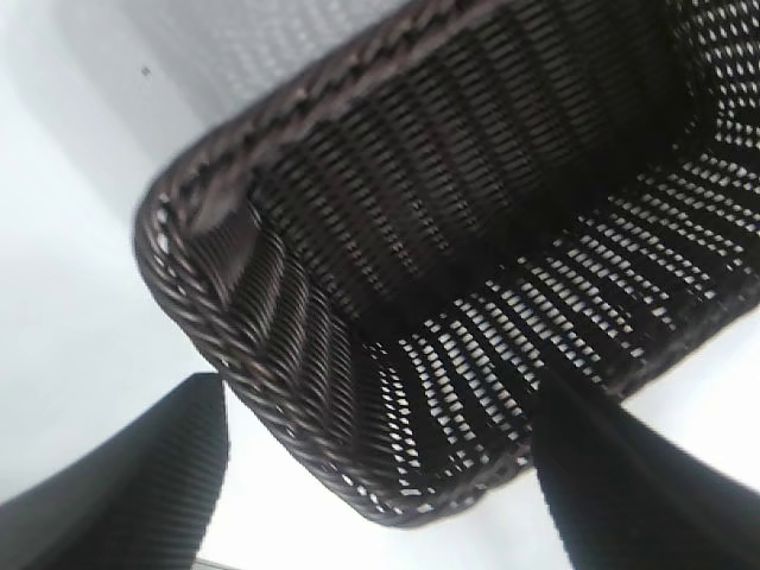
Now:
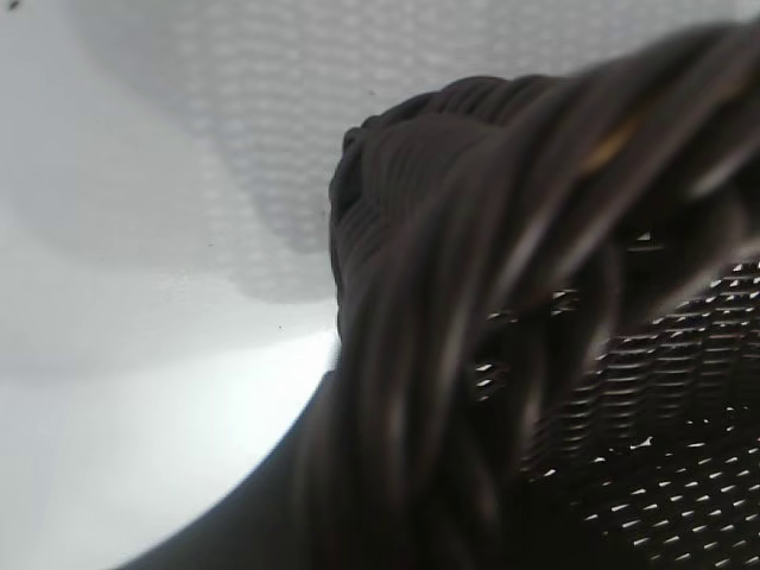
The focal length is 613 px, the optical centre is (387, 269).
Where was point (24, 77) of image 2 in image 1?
[159, 110]
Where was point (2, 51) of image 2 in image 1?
[148, 94]
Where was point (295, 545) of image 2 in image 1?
on the gripper
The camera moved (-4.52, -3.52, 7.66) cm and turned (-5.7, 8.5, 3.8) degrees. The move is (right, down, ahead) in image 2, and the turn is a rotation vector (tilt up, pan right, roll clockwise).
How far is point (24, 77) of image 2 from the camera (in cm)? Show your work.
In image 1: (159, 110)
Lens distortion: small
Corrected for the turn = (159, 110) rotated by (5.7, -8.5, -3.8) degrees = (25, 49)
Parallax in y = 49 - 77 = -28 px
Pixels from centre = 49 - 269 = -220 px
Depth = (focal length * move down - pixels from centre * move ahead) / parallax = (613 * (-3.52) - (-220) * 7.66) / (-28) = (-2157.76 - (-1685.2)) / (-28) = -472.56 / (-28) = 16.9 cm
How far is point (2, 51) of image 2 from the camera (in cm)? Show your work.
In image 1: (148, 94)
Lens distortion: small
Corrected for the turn = (148, 94) rotated by (5.7, -8.5, -3.8) degrees = (10, 31)
Parallax in y = 31 - 51 = -20 px
Pixels from centre = 31 - 269 = -238 px
Depth = (focal length * move down - pixels from centre * move ahead) / parallax = (613 * (-3.52) - (-238) * 7.66) / (-20) = (-2157.76 - (-1823.08)) / (-20) = -334.68 / (-20) = 16.7 cm
